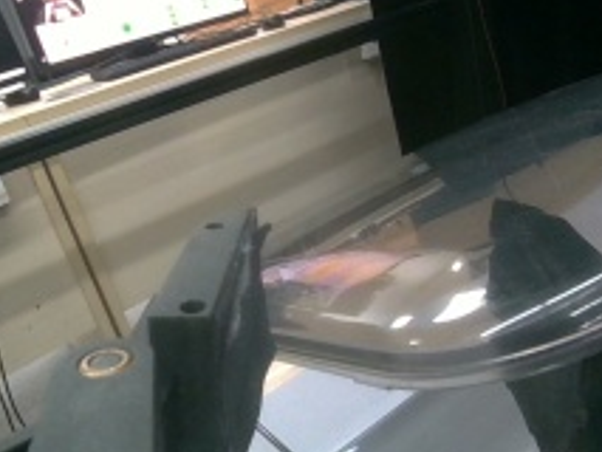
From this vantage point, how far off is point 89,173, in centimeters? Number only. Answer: 133.6
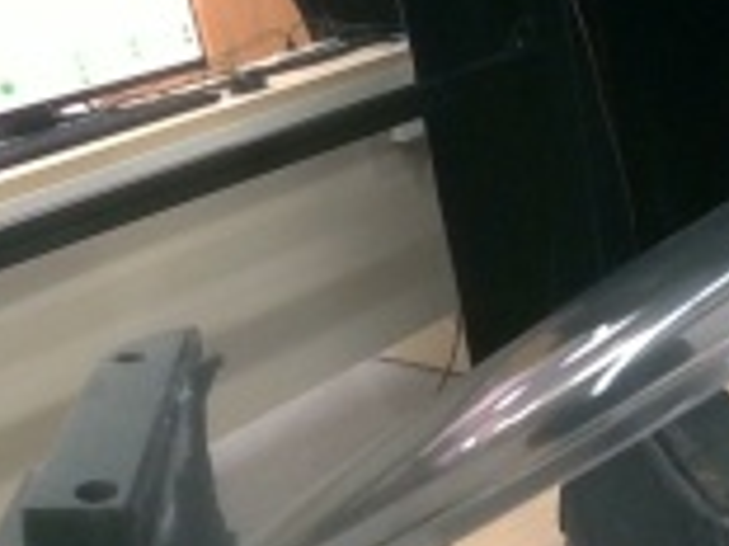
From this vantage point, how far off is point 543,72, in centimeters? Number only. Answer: 139.7
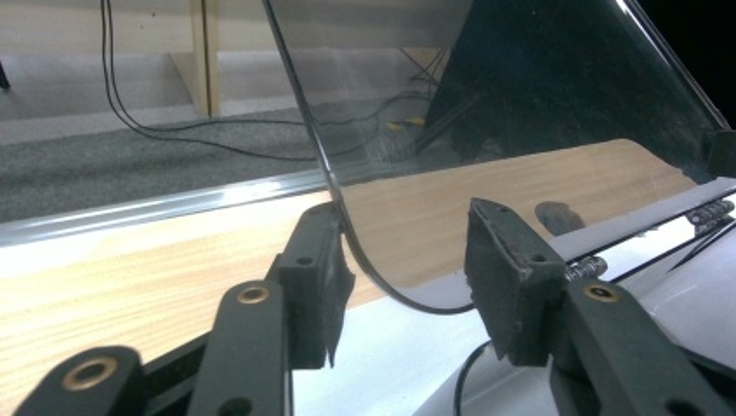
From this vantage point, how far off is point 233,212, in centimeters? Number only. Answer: 24.6
